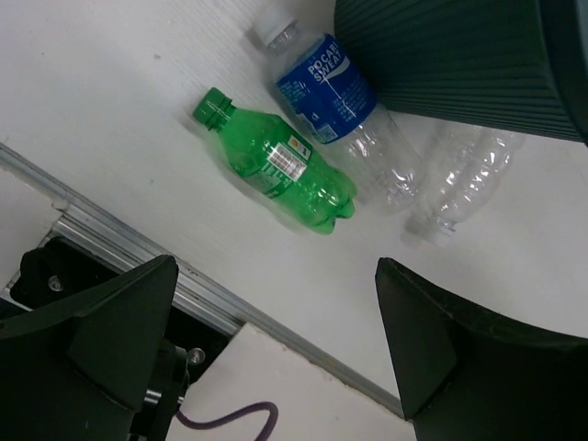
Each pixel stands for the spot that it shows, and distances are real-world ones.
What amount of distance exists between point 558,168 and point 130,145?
496 mm

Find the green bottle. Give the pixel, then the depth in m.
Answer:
(279,169), 0.292 m

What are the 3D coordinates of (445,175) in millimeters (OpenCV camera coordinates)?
(179, -54, 407)

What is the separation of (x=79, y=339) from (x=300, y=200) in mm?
243

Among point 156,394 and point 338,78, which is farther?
point 338,78

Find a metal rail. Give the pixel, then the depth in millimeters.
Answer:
[137, 249], 338 millimeters

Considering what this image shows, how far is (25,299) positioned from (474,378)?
0.37 metres

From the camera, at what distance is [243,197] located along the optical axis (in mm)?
351

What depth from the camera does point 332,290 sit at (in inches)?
16.13

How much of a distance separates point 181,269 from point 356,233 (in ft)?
0.62

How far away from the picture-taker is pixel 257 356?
0.40 m

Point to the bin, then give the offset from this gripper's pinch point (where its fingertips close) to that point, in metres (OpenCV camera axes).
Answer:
(459,54), offset (0.096, -0.105, 0.037)

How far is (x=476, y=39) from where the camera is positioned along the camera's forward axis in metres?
0.17

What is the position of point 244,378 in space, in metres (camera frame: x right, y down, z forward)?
(-0.048, 0.174, 0.406)

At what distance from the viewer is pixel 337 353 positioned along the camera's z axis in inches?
17.25

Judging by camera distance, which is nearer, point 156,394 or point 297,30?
point 156,394

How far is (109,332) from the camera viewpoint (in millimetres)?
97

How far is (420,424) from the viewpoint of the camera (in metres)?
0.10

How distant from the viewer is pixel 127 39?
28.7cm
